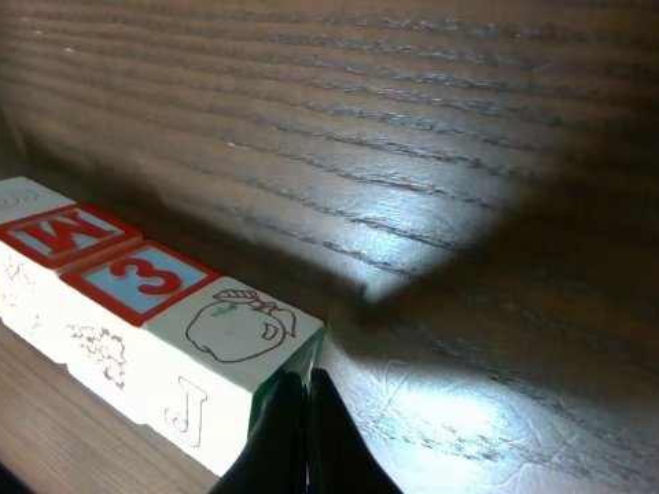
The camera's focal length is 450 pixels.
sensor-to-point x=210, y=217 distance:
11.1 cm
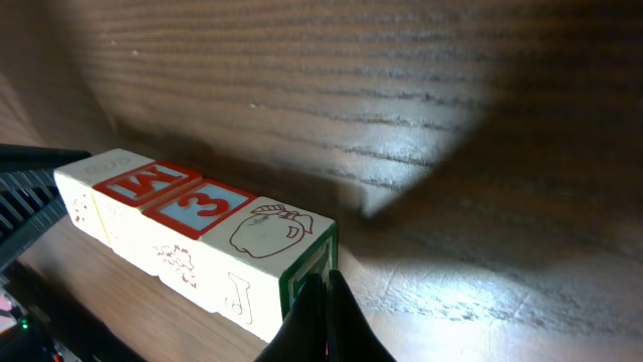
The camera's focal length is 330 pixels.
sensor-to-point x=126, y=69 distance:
13.0 cm
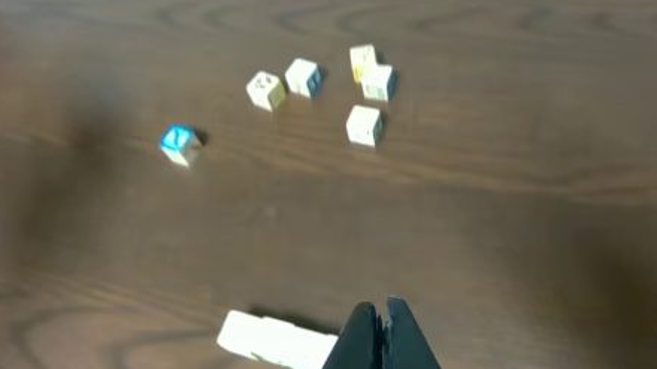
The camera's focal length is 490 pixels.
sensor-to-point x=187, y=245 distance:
51.9 cm
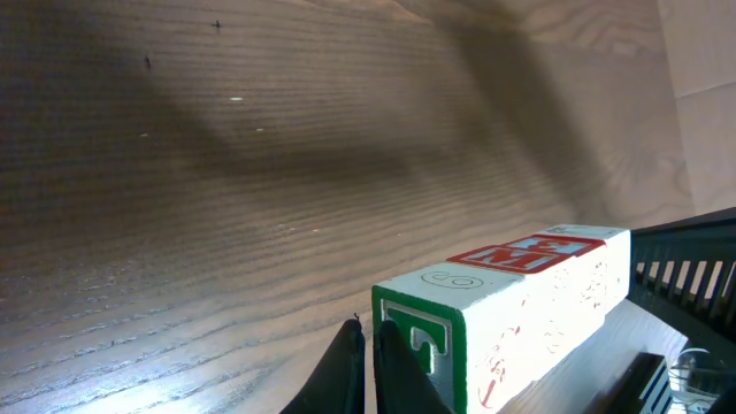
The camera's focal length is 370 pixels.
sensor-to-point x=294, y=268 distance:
19.2 cm
